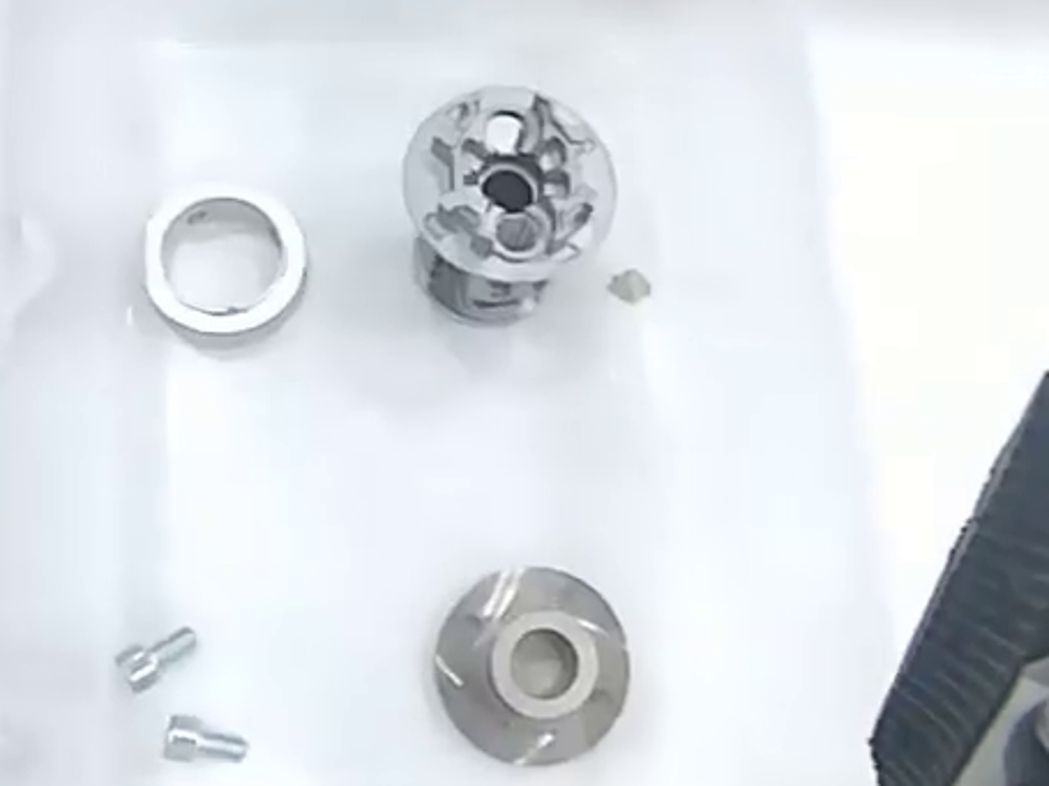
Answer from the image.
Q1. Estimate the round metal flange at (533, 658)'s real width, not how big it looks in the image.
A1. 0.054 metres wide.

